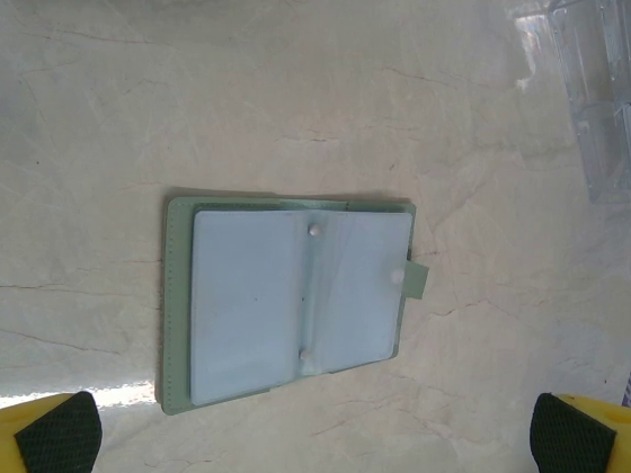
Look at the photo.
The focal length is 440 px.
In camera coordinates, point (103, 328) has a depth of 0.187 m.
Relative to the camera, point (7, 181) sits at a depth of 0.159 m.
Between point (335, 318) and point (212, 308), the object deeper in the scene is point (335, 318).
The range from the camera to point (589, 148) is 0.407 m.
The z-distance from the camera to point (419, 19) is 0.262 m.
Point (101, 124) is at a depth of 0.174 m.
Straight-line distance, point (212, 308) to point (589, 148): 0.379 m.
